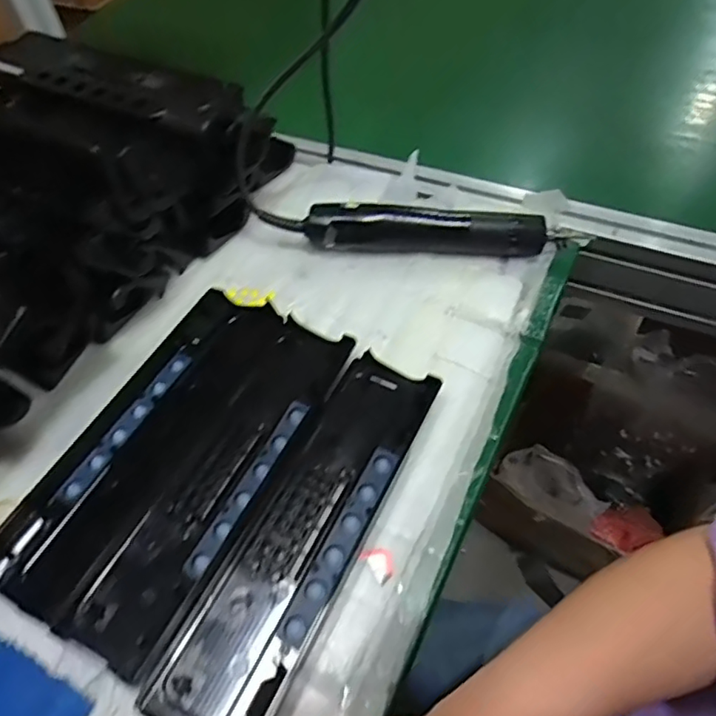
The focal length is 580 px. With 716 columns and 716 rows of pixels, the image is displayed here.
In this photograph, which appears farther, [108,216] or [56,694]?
[108,216]

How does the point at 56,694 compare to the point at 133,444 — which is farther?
the point at 133,444

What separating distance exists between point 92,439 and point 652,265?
47.2 cm

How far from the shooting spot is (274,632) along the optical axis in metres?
0.315

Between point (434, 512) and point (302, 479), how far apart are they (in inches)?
3.38

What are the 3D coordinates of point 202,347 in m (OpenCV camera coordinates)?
(-0.118, -0.008, 0.436)

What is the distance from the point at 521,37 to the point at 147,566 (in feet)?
4.224

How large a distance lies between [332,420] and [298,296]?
0.128 meters

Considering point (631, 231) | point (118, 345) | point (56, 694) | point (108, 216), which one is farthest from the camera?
point (631, 231)

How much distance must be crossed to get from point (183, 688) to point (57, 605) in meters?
0.088

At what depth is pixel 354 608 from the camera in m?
0.327

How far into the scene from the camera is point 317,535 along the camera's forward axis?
1.126 feet

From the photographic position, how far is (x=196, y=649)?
0.310 m

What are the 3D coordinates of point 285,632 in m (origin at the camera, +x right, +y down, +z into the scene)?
(-0.040, 0.150, 0.314)

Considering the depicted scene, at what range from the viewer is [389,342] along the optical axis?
437 millimetres

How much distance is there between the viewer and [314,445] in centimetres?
38.1

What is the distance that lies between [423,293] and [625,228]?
19.4 cm

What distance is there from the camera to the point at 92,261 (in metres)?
0.370

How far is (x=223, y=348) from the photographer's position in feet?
1.426

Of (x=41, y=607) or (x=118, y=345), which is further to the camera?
(x=118, y=345)

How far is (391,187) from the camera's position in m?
0.555

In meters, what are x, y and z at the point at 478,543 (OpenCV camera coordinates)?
(0.235, 0.360, 1.120)

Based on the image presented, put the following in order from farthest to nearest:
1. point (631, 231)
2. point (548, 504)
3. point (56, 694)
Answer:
point (548, 504)
point (631, 231)
point (56, 694)
